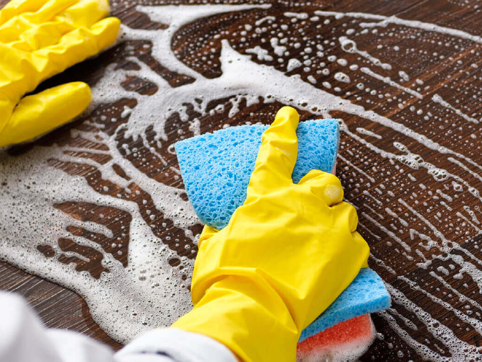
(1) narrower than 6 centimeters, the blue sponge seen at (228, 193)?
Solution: no
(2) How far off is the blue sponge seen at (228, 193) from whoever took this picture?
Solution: 47.8 centimeters
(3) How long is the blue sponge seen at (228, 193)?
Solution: 18.0 centimeters
